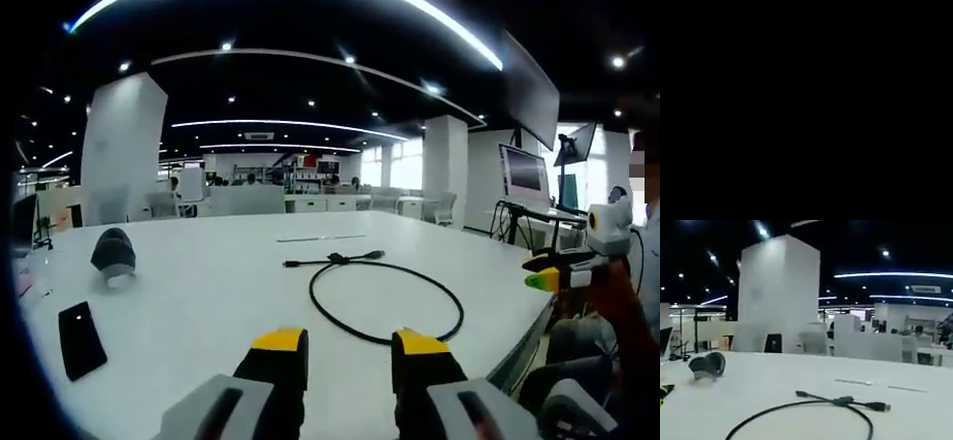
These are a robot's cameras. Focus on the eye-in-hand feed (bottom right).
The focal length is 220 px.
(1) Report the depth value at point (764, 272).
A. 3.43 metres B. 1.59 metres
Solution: A. 3.43 metres
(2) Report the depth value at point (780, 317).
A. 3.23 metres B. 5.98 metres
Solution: A. 3.23 metres
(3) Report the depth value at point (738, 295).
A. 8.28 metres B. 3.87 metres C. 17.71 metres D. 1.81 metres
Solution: B. 3.87 metres
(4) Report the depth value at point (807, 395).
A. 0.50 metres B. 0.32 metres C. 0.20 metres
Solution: A. 0.50 metres
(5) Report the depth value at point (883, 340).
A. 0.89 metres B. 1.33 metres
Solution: B. 1.33 metres
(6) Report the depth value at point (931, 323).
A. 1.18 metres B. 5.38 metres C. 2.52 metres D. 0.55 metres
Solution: B. 5.38 metres
